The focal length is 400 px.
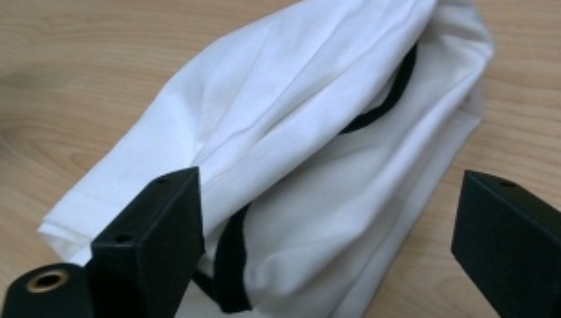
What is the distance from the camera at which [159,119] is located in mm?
218

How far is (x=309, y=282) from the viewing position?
0.129m

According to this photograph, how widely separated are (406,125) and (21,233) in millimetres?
222

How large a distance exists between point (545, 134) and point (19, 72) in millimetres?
406

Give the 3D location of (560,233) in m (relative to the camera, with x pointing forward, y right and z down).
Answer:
(0.068, 0.049, 0.013)

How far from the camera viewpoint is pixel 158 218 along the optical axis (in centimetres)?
7.6

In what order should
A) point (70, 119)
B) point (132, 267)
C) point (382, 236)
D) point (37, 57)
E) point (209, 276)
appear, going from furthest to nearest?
point (37, 57) > point (70, 119) > point (382, 236) > point (209, 276) > point (132, 267)

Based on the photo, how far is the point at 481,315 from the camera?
0.136 meters

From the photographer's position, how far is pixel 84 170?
0.816 ft

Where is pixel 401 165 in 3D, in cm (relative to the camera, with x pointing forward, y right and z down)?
(14.8, 4.5, 0.2)

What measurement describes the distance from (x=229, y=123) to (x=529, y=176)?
0.129 m

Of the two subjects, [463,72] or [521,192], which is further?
[463,72]

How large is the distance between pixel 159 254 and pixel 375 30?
128mm

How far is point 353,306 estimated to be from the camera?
5.79 inches

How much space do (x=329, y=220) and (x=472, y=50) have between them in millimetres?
102

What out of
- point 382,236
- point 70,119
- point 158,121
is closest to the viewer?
point 382,236

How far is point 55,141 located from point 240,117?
0.564 ft

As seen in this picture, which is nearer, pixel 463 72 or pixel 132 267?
pixel 132 267

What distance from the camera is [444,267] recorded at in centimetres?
14.9

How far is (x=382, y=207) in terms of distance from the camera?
0.463 ft

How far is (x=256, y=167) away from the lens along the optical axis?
0.130 metres

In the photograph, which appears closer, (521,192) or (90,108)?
(521,192)

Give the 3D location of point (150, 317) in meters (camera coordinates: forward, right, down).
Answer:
(0.071, -0.023, 0.028)
